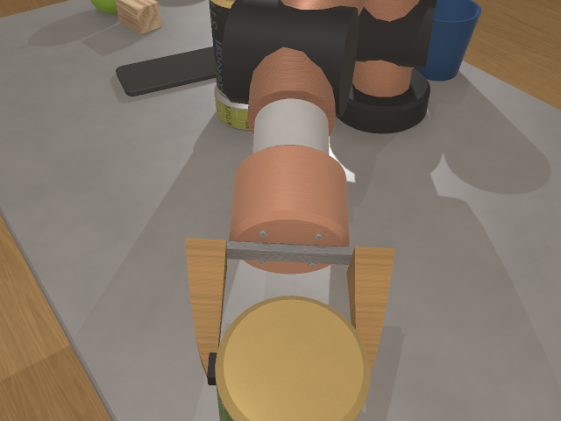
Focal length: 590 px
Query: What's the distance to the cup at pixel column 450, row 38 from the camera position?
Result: Around 69.1 cm
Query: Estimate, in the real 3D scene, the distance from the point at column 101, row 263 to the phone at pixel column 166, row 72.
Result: Around 31.9 cm
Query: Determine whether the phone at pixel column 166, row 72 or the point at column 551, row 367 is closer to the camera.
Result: The point at column 551, row 367
